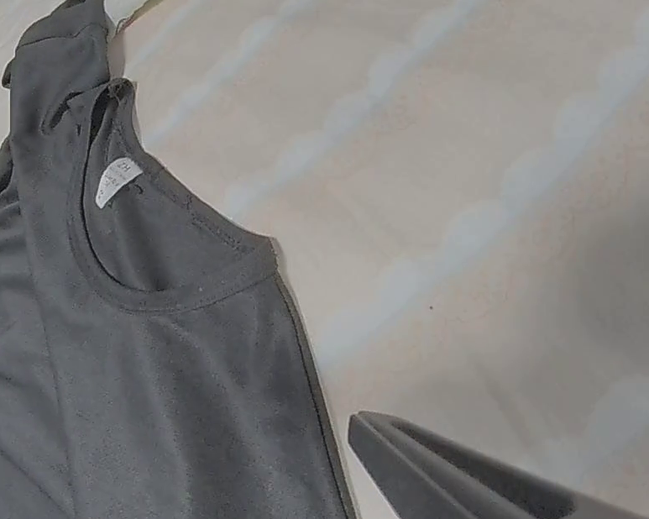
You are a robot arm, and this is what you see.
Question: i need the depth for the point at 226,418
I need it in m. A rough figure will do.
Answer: 0.17 metres

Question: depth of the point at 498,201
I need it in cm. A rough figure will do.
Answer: 16 centimetres

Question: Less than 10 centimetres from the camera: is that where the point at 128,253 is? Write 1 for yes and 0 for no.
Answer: 0

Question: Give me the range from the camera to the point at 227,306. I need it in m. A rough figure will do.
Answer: 0.18 metres

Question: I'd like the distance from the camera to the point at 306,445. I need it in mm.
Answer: 154 millimetres

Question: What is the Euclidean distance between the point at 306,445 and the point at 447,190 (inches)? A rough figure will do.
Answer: 4 inches

